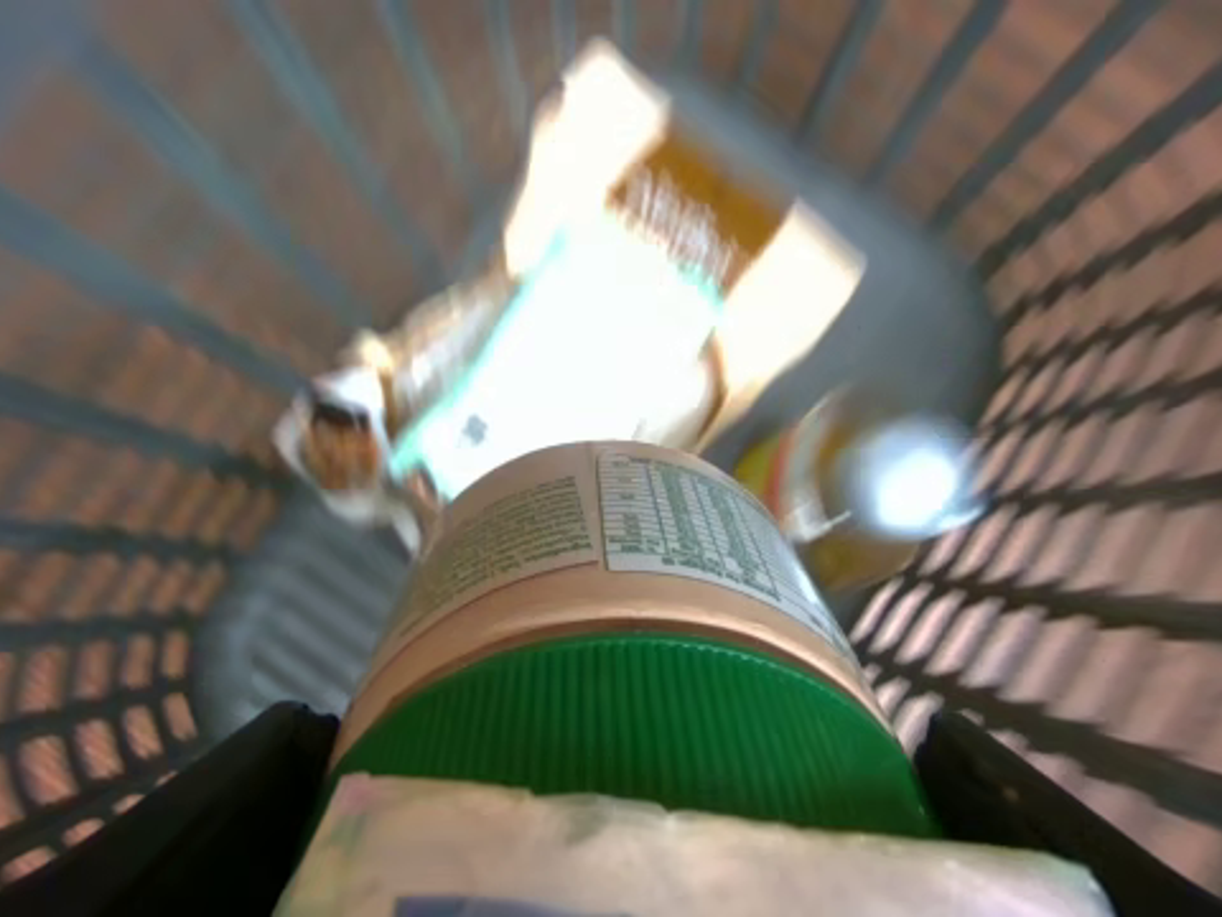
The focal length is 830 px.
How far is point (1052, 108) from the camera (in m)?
0.278
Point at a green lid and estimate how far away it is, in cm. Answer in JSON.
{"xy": [675, 722], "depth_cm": 7.6}
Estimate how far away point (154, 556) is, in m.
0.288
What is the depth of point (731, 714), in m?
0.078
